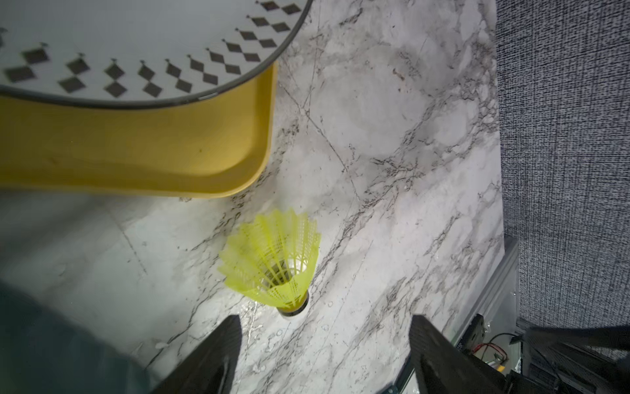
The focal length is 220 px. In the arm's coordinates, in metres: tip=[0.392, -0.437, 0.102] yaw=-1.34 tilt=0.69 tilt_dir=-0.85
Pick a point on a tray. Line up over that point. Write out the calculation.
Tray: pixel (193, 149)
Spot straight below the gripper: (254, 258)
Offset right in the picture: about -0.032 m
Offset up in the picture: about 0.072 m
Picture right, in the arm's axes = (cos(yaw), sin(yaw)) = (cos(-1.34), sin(-1.34)) = (0.229, -0.973)
Picture up, in the arm's axes = (-sin(yaw), cos(yaw)) = (0.973, 0.229)
Move = offset right * picture right + offset up * picture up = -0.032 * (0.229, -0.973) + 0.072 * (0.973, 0.229) = (0.063, 0.048) m
New position = tip + move = (0.392, -0.437) + (0.063, 0.048) = (0.455, -0.389) m
Length of the move = sqrt(0.063^2 + 0.048^2) = 0.079 m
Lined up before the move (within 0.02 m)? 0.079 >= 0.02, so no
